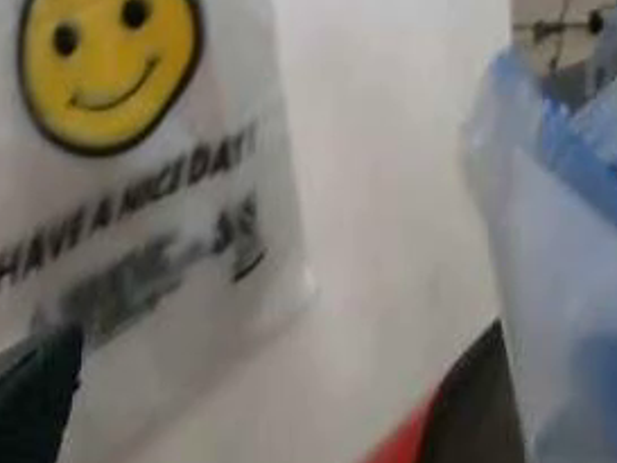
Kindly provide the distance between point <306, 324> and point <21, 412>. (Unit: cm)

49.7

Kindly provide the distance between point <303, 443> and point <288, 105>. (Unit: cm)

21.2

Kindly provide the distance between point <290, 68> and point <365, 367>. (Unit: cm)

22.1

